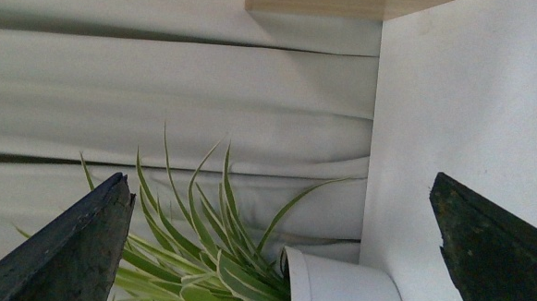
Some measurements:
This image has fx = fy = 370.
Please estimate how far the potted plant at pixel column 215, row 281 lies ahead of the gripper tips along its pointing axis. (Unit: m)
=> I'd say 0.173 metres.
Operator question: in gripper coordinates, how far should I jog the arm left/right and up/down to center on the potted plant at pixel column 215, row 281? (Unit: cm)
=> You'd move 3.7 centimetres left and 29.0 centimetres down.
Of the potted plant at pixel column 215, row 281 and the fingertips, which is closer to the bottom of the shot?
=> The potted plant at pixel column 215, row 281 is nearer the bottom of the shot than the fingertips.
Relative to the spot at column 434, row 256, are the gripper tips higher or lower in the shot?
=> The gripper tips are higher in the shot.
